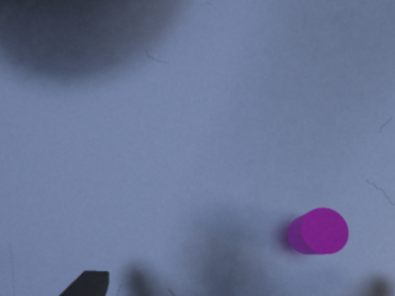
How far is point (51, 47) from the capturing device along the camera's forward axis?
0.566 feet

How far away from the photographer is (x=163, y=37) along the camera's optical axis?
0.17 m

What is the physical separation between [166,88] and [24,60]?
2.70 inches

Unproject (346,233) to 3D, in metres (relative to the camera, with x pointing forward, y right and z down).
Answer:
(0.117, 0.044, 0.026)

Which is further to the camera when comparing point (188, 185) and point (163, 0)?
point (163, 0)

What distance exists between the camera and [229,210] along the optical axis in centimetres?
14.8

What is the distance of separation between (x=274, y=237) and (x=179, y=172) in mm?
44

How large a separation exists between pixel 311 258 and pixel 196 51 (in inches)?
3.77

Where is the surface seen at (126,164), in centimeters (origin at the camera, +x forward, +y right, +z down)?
(15.5, -2.9, 0.7)

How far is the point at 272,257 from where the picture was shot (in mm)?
142

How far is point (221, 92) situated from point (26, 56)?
9.2 cm

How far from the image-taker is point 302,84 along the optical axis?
160 millimetres

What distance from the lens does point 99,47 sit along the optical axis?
17.1 cm

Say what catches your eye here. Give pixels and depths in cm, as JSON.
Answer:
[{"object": "cap", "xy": [318, 232], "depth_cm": 11.8}]

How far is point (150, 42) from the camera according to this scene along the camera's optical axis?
0.557 feet

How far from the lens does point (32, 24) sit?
177 mm
